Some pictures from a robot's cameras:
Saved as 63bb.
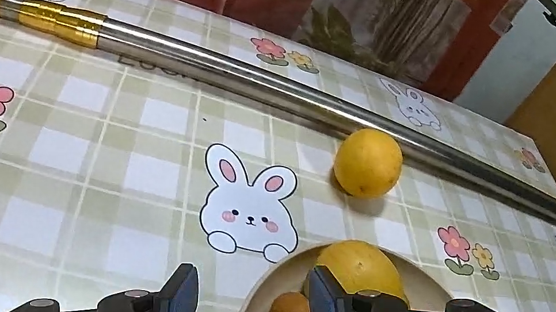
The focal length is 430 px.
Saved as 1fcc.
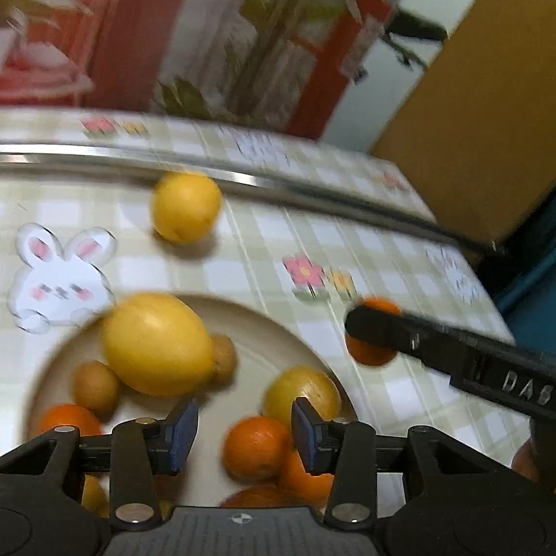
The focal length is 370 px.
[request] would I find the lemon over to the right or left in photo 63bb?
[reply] right
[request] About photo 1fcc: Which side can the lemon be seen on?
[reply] left
